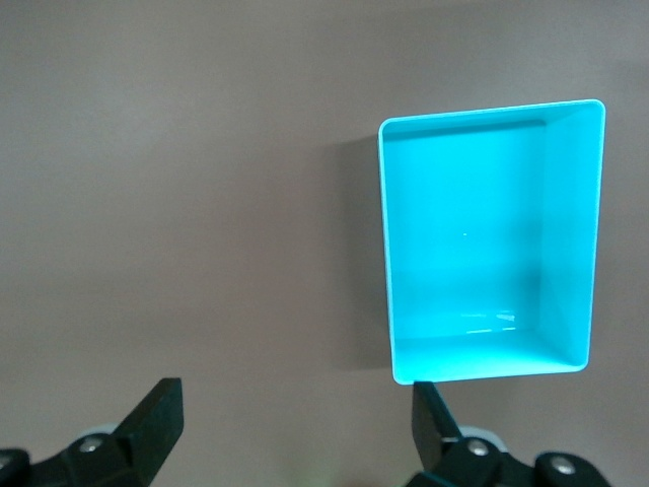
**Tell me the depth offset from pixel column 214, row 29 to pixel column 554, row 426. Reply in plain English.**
Seen from the camera, pixel column 554, row 426 lies further off than pixel column 214, row 29 by about 4.7 inches.

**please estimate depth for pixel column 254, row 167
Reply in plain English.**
Pixel column 254, row 167 is at a depth of 20.9 inches.

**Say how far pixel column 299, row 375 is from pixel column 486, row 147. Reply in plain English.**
A string stretched from pixel column 299, row 375 to pixel column 486, row 147 would measure 16.7 inches.

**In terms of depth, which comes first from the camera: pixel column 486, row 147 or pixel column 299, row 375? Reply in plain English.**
Of pixel column 486, row 147 and pixel column 299, row 375, nearest the camera position is pixel column 486, row 147.

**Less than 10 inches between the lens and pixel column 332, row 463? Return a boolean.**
false

